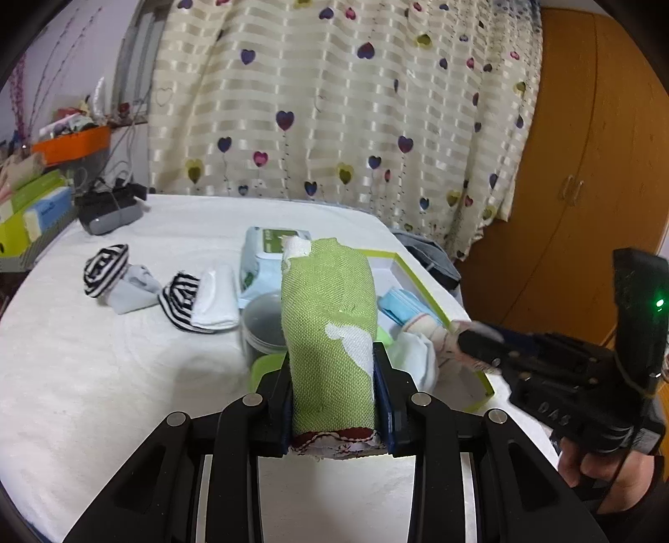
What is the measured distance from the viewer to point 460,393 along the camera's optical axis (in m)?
0.252

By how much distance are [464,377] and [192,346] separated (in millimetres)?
307

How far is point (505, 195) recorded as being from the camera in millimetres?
851

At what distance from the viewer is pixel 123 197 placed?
362 mm

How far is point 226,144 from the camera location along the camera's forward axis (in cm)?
59.8

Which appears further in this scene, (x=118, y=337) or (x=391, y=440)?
(x=118, y=337)

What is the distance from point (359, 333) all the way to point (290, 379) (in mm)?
32

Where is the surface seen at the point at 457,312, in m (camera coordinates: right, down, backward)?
(0.200, 0.047, -0.383)

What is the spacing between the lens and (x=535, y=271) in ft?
2.513

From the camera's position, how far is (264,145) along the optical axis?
665mm

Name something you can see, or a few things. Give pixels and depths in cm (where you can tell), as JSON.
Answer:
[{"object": "black case", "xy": [109, 209]}, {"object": "rolled green cloth", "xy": [328, 321], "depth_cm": 10.0}, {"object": "cluttered shelf", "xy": [37, 200]}]

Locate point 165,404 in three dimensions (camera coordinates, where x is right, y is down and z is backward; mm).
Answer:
(-149, 107, -174)

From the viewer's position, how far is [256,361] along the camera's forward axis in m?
0.176

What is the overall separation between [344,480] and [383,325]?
19.7cm

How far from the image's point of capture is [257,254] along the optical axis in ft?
0.891

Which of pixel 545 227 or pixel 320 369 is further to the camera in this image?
pixel 545 227

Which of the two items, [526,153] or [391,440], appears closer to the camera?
[391,440]

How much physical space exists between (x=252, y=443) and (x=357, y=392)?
0.128 ft
